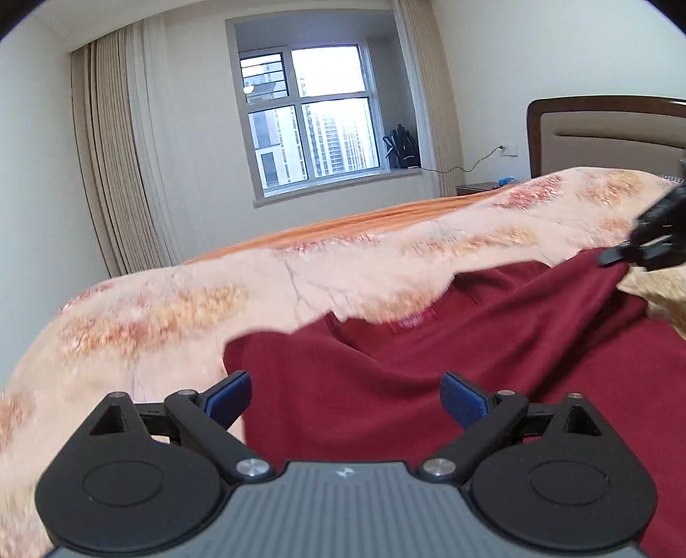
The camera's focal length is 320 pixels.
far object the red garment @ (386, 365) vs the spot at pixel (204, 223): The spot at pixel (204, 223)
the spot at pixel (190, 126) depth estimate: 2.01 m
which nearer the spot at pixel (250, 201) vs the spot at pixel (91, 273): The spot at pixel (91, 273)
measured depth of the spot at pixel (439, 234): 0.55 m
